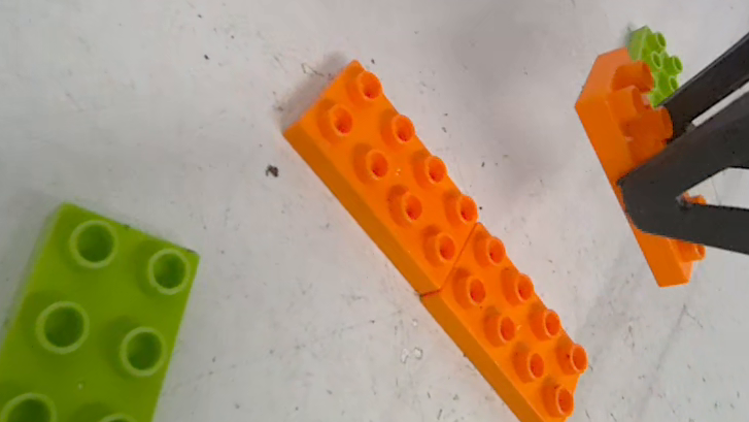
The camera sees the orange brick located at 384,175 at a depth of 19.9 cm.
